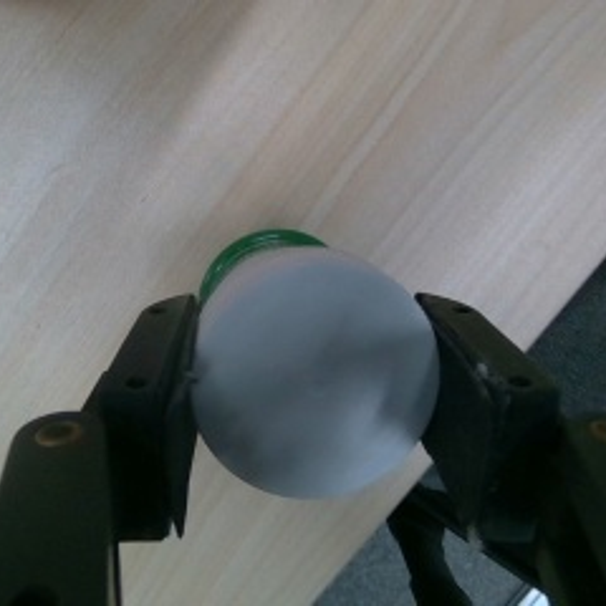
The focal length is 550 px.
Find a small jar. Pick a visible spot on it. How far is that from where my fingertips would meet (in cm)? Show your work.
Where the fingertips would meet: pixel (299, 339), depth ≈ 11.4 cm
Small jar: pixel (314, 369), depth ≈ 8.1 cm
Forward = object depth − fingertip depth = 8.1 − 11.4 = -3.3 cm
Right of the fingertips ≈ 0.0 cm
Down from the fingertips ≈ 0.2 cm
Total distance = √(forward² + right² + down²) = √((-3.3)² + 0.0² + 0.2²) = 3.3 cm
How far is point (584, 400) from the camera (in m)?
0.25
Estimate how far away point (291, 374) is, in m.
0.08
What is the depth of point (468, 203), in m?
0.17
